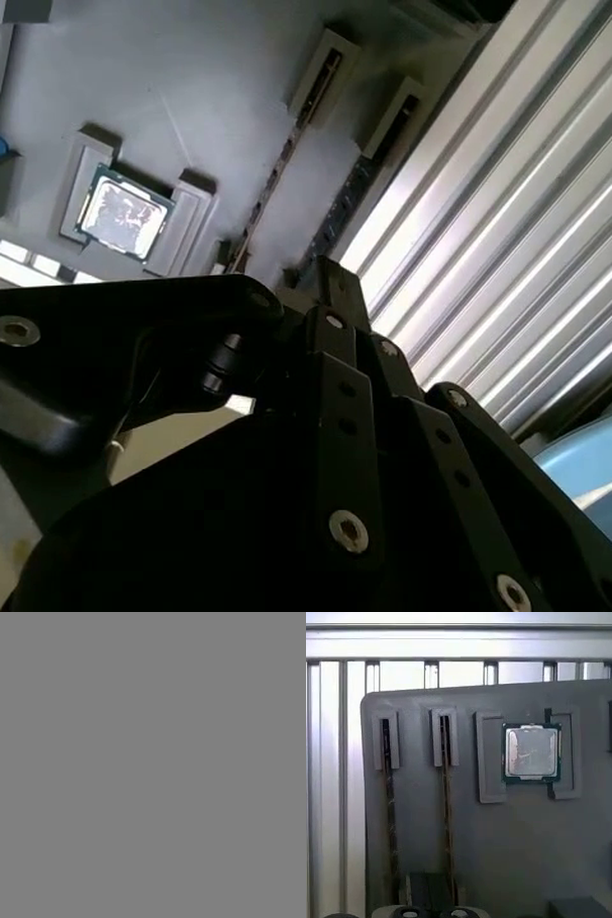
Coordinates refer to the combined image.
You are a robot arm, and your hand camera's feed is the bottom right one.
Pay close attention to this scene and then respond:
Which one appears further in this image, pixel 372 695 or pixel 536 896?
pixel 536 896

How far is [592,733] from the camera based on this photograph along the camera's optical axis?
274 millimetres

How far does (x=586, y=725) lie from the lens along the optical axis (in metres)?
0.273

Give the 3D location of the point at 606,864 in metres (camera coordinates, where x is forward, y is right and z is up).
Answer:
(0.282, 0.096, -0.065)

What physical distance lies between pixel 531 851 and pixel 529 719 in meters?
0.087

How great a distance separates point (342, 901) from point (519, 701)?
0.179 m

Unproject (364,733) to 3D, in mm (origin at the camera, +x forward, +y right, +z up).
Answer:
(256, -62, 21)

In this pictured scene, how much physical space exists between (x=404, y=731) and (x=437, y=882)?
0.405 ft

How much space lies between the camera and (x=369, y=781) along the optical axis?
0.258 meters

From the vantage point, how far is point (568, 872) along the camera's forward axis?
0.914ft

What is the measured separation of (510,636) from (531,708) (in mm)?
51

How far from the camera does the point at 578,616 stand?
276mm

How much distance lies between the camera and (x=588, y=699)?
0.894ft

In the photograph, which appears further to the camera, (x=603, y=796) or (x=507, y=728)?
(x=603, y=796)

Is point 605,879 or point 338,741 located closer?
point 338,741

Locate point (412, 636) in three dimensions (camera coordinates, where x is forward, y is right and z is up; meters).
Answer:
(0.264, -0.031, 0.086)

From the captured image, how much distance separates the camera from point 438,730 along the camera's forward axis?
0.244 meters

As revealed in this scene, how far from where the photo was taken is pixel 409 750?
258mm

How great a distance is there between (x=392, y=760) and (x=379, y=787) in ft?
0.079

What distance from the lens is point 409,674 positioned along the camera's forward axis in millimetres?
263
